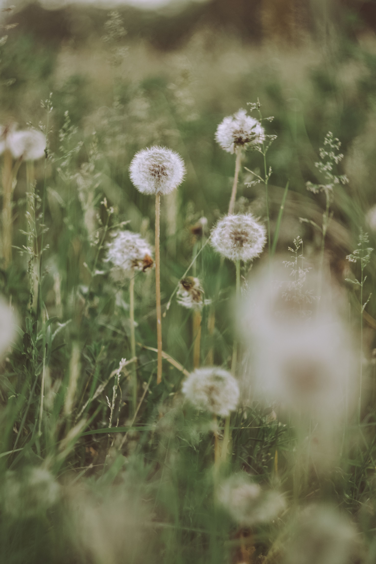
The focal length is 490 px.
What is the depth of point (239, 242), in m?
0.391
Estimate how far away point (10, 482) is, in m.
0.336
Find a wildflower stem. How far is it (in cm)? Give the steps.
Location: (157, 285)
Endpoints: (157, 192), (159, 382)
Apparent size = √((159 − 157)² + (382 − 192)²) = 190 px
Physical size ≈ 15.2 cm
Depth = focal length × physical size / apparent size = 490 × 15.2 / 190 = 39.2 cm
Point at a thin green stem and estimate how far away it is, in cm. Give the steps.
Location: (132, 339)
Endpoints: (132, 270), (135, 412)
Apparent size = √((135 − 132)² + (412 − 270)²) = 142 px
Physical size ≈ 12.2 cm
Depth = focal length × physical size / apparent size = 490 × 12.2 / 142 = 42.1 cm
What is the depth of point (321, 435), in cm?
40.5
